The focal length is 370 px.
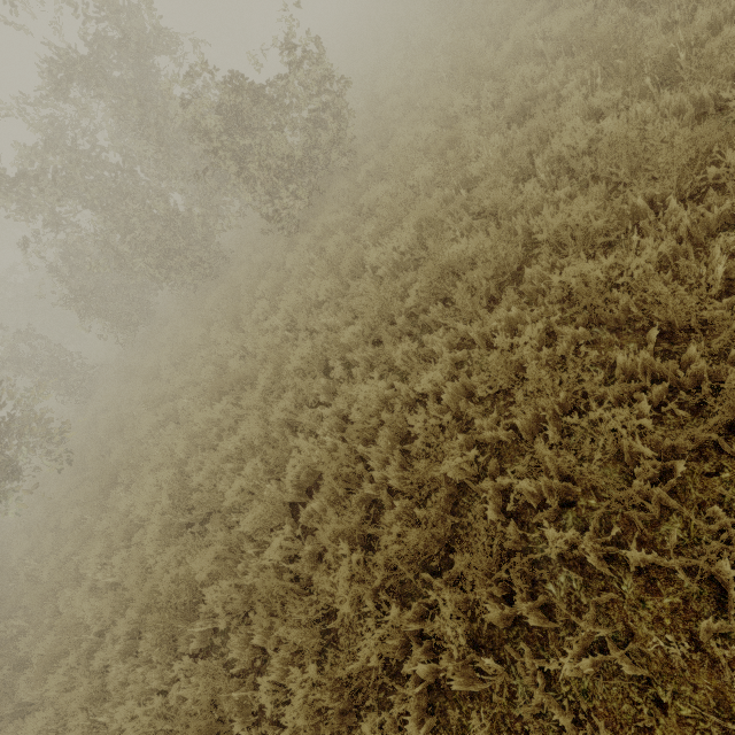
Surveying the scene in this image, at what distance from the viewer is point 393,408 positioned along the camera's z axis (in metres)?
5.01

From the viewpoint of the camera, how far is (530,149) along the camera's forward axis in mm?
5652

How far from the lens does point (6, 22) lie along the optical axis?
8633 mm

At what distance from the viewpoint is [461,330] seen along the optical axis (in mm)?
4727

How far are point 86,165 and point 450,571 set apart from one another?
544 inches

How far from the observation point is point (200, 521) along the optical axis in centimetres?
667

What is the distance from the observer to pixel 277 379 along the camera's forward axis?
675 cm

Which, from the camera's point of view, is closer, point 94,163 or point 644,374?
point 644,374

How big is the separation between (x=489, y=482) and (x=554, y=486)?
0.57 metres

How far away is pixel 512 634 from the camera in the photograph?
299 centimetres

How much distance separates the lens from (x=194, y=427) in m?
7.33

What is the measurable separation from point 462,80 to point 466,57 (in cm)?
89

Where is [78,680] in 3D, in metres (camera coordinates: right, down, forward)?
(-4.45, 4.82, 5.66)

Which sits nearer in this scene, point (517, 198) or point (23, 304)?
point (517, 198)

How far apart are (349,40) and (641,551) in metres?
24.4

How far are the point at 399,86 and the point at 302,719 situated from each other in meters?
13.6

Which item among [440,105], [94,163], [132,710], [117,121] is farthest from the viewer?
[94,163]

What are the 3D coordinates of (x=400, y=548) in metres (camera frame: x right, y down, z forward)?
(0.29, 1.62, 3.30)

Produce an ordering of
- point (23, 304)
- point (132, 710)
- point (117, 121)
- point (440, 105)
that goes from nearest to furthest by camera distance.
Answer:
point (132, 710) < point (440, 105) < point (117, 121) < point (23, 304)

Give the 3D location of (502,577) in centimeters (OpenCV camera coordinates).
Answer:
(112, 175, 306)

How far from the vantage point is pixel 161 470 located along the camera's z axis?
7.63 m

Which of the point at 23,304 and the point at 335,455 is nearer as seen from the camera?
the point at 335,455

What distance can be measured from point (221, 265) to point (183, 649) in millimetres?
11796
